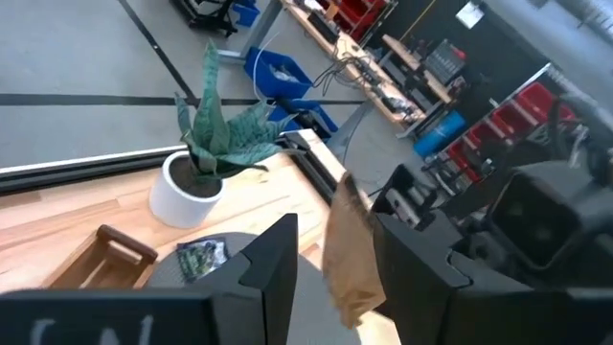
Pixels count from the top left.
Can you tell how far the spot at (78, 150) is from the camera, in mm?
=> 1374 mm
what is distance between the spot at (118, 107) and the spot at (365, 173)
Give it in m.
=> 2.02 m
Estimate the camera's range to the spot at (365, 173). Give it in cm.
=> 290 cm
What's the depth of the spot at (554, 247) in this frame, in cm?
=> 16 cm
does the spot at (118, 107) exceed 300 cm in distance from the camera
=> No
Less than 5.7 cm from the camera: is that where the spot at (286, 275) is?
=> No
